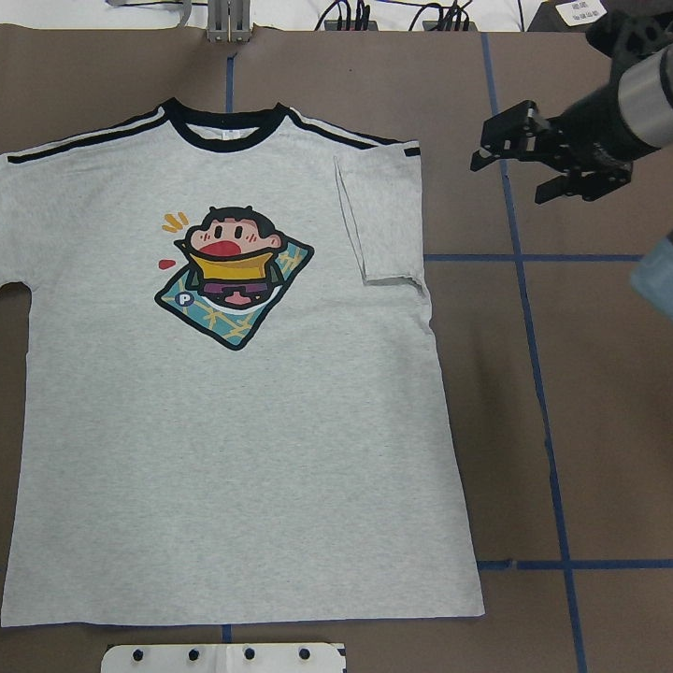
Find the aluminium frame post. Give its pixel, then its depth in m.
(228, 21), 0.991 m
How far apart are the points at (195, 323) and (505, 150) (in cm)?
41.8
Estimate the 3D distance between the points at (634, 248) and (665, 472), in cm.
31.0
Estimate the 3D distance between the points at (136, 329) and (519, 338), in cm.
50.2
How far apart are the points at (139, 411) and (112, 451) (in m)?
0.059
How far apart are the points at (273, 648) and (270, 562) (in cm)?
9.0
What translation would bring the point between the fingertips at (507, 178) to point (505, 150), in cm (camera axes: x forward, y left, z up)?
-6.6, 2.9, 1.3
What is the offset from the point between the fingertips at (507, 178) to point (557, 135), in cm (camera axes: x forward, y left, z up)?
-11.1, -0.4, 1.5
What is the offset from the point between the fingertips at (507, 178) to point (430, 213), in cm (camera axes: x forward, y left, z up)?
19.2, 3.2, -0.3
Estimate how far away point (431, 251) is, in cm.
90.3
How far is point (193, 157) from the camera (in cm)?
94.6
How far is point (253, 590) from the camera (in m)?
0.745
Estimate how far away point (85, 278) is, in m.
0.886
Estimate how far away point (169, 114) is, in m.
0.973
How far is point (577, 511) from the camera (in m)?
0.787
